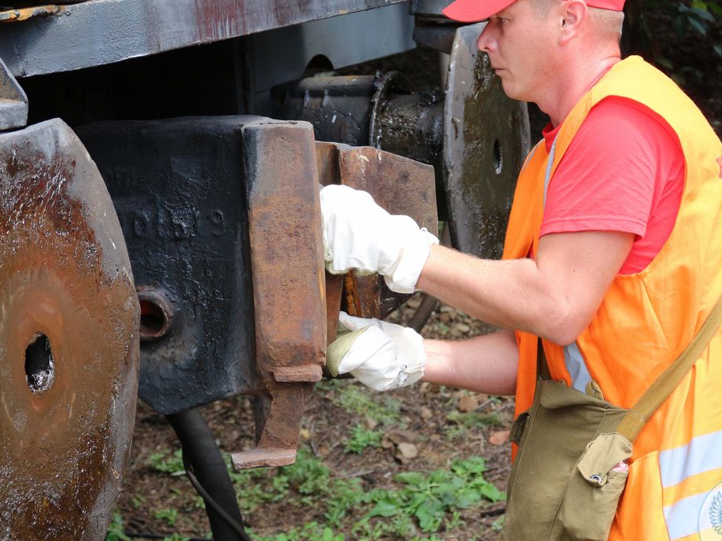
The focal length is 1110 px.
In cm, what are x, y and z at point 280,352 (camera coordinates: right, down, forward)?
(-13, 13, 180)

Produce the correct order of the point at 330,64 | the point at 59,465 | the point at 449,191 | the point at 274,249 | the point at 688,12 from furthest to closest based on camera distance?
1. the point at 688,12
2. the point at 330,64
3. the point at 449,191
4. the point at 274,249
5. the point at 59,465

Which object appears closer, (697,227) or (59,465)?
(59,465)

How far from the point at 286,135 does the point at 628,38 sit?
4357mm

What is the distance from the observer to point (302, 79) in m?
2.88

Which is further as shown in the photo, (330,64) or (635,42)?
(635,42)

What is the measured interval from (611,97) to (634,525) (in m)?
0.74

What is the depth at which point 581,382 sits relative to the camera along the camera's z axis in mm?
2017

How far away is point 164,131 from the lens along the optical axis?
1.92m

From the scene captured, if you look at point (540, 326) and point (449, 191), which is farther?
point (449, 191)

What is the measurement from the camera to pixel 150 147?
193cm

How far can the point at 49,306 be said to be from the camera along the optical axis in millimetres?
1455

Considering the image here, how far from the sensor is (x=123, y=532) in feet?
12.9

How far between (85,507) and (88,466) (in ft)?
0.20

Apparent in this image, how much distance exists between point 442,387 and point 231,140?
10.7ft

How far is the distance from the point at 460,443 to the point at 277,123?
111 inches

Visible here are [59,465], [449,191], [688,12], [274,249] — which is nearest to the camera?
[59,465]

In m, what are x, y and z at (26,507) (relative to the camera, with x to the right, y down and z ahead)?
(-0.43, 0.31, 1.44)

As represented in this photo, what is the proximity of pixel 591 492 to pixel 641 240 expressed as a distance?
45cm

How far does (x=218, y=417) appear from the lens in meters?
4.78

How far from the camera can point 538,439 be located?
2085 millimetres

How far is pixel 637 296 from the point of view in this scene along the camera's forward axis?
191cm

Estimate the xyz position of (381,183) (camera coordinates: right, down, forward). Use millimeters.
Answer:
(39, -161, 2054)
